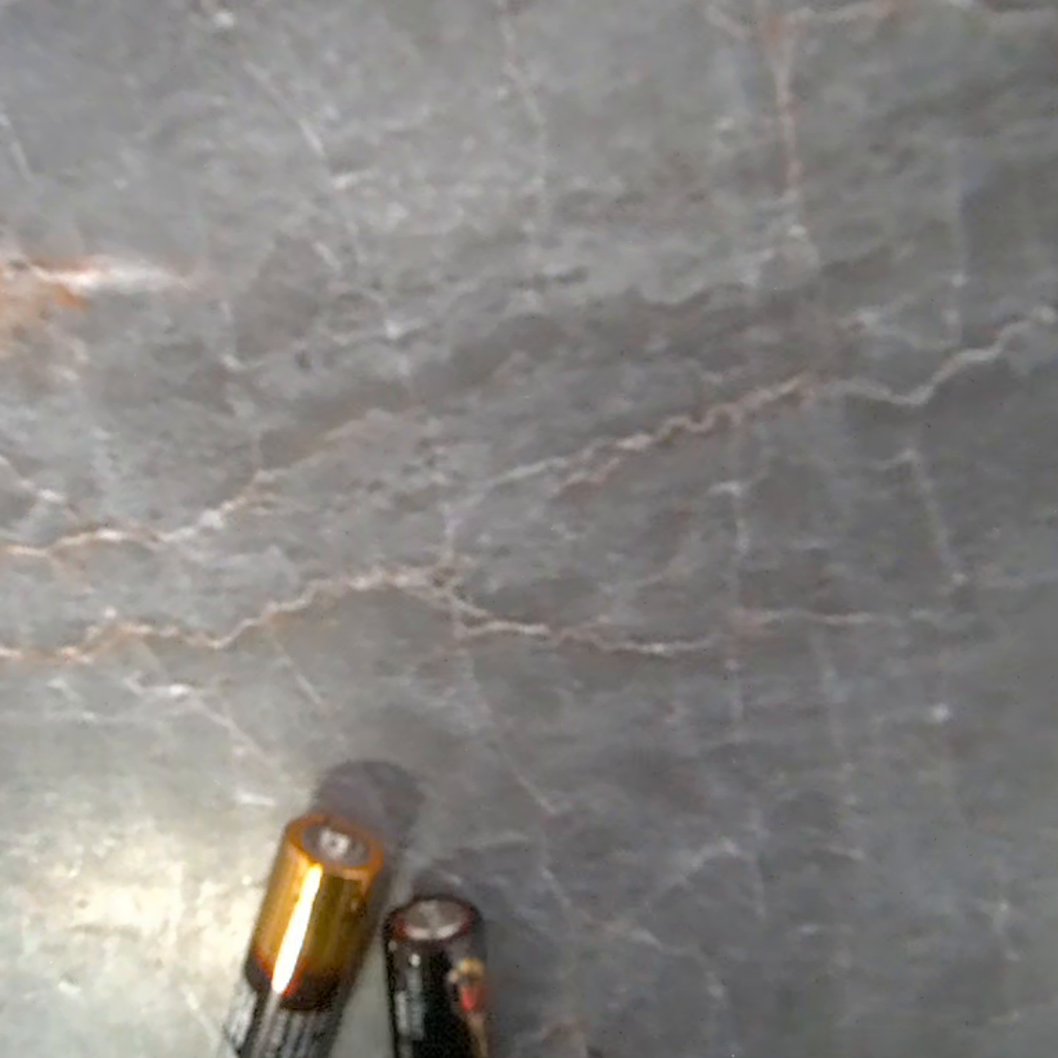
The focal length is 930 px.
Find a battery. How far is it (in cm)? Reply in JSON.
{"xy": [309, 938], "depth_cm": 9.0}
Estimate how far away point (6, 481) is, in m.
0.094
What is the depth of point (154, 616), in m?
0.095
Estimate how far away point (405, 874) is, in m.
0.096
